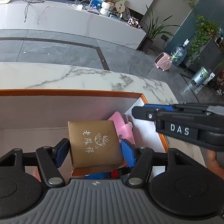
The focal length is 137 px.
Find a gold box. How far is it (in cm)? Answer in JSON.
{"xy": [95, 143], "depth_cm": 14.2}
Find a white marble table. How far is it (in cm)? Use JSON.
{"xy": [59, 74], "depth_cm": 36.1}
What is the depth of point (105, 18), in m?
1.282
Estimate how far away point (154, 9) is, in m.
1.412
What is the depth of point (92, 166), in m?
0.128
